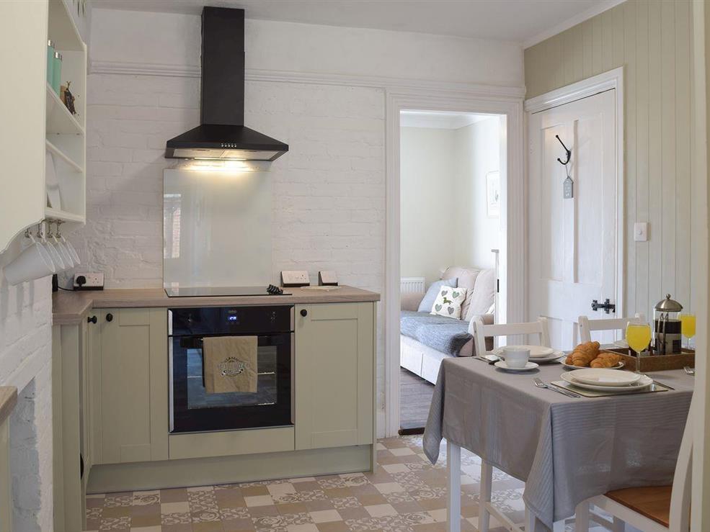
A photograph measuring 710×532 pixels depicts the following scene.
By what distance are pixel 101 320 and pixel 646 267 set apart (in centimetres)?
269

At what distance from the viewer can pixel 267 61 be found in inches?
162

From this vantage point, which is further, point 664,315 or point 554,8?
point 554,8

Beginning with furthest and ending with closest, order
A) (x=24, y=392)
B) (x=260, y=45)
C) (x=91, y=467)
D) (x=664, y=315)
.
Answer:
1. (x=260, y=45)
2. (x=91, y=467)
3. (x=664, y=315)
4. (x=24, y=392)

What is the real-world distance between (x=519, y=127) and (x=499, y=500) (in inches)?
96.5

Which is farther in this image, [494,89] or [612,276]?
[494,89]

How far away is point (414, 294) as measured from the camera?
7348 millimetres

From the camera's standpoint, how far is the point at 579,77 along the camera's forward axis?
4051 mm

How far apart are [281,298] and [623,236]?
5.99 feet

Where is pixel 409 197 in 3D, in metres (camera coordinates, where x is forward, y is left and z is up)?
(7.54, -0.58, 0.74)

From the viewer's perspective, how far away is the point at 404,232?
7543 mm

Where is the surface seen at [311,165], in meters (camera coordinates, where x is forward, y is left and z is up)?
(4.23, 0.26, 0.60)

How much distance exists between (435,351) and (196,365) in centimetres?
270

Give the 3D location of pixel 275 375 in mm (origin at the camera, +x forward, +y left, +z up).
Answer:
(3547, 402, -555)

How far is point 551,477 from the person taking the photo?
6.44 feet

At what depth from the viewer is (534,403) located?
206 cm

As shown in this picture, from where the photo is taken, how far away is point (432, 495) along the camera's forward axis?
131 inches

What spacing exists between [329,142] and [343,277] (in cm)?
83

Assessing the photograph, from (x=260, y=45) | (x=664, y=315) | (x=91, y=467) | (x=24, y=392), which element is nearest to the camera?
(x=24, y=392)

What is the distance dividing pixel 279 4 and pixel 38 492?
283 centimetres

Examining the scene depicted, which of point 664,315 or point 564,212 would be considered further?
point 564,212

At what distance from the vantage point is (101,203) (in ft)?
12.8

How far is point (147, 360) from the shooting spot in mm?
3374
